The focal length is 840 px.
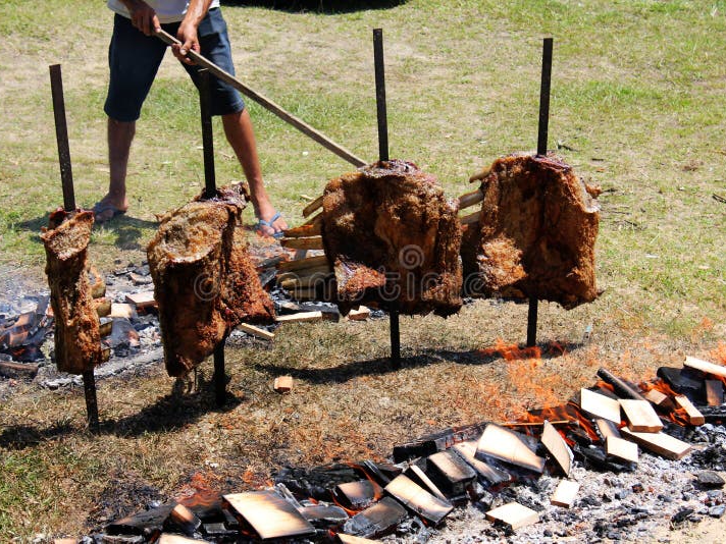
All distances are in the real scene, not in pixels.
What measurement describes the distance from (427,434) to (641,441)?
106cm

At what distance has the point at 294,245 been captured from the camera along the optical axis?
17.4 ft

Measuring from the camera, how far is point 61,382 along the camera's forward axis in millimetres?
4719

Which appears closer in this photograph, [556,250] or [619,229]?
[556,250]

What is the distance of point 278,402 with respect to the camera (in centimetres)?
449

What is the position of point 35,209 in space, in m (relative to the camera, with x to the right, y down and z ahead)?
(-2.82, -0.54, 7.16)

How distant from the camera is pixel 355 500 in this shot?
12.2ft

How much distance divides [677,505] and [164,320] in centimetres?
250

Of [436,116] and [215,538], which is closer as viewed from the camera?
[215,538]

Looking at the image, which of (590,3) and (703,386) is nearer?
(703,386)

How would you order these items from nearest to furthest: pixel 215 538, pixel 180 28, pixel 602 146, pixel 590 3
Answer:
pixel 215 538, pixel 180 28, pixel 602 146, pixel 590 3

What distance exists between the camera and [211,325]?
410cm

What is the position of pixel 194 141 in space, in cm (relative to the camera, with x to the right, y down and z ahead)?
(-186, -145, 921)

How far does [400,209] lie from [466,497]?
4.99 feet

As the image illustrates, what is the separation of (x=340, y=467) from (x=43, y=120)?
7.17 m

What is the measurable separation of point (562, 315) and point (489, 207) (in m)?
1.24

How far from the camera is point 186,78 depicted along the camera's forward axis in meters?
10.9

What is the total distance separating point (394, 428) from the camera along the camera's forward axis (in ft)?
14.2

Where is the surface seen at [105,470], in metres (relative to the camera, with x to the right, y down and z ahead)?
(-1.19, 0.92, 3.86)

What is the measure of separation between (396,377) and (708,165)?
5215mm

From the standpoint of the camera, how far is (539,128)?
473 centimetres

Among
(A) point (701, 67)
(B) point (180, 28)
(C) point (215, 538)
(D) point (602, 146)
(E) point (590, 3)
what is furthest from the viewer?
(E) point (590, 3)

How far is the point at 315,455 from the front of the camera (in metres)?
4.09
